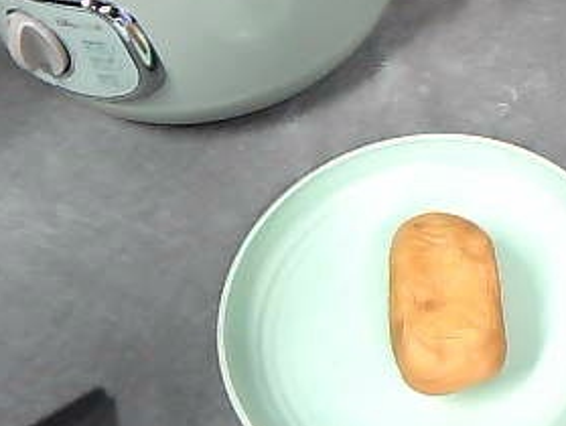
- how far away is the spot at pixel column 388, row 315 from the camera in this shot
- 44.7 cm
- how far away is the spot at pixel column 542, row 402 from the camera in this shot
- 40.4 cm
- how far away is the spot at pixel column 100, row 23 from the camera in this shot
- 46.6 cm
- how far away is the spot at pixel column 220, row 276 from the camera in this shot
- 49.3 cm
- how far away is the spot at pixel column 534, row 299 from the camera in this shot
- 43.3 cm
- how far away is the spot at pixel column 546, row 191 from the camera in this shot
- 45.2 cm
